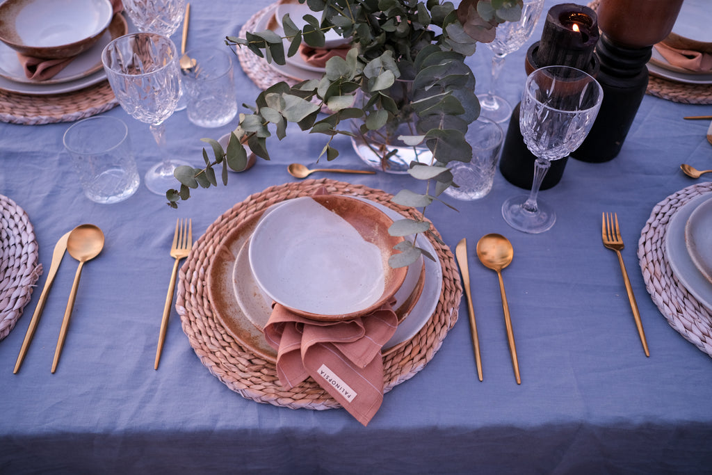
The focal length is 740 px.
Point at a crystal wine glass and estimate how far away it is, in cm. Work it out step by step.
Pixel: (552, 133)
Endpoints: (522, 230), (571, 67)
Apparent size = √((571 - 522)² + (230 - 67)²) = 170 px
Actual size ≈ 22.8 cm
Depth = focal length × actual size / apparent size = 740 × 22.8 / 170 = 99.2 cm
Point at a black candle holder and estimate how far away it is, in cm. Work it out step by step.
Pixel: (543, 56)
Endpoints: (514, 184), (579, 5)
Apparent size = √((579 - 514)² + (184 - 5)²) = 190 px
Actual size ≈ 25.6 cm
Depth = focal length × actual size / apparent size = 740 × 25.6 / 190 = 99.7 cm
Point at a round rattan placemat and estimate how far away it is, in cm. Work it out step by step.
Pixel: (265, 373)
Endpoints: (176, 307), (455, 309)
Apparent size = √((455 - 176)² + (309 - 307)²) = 279 px
Actual size ≈ 34.8 cm
Depth = focal length × actual size / apparent size = 740 × 34.8 / 279 = 92.3 cm
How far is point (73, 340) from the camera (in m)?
0.937
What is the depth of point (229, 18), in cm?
140.6
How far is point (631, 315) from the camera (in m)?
0.967
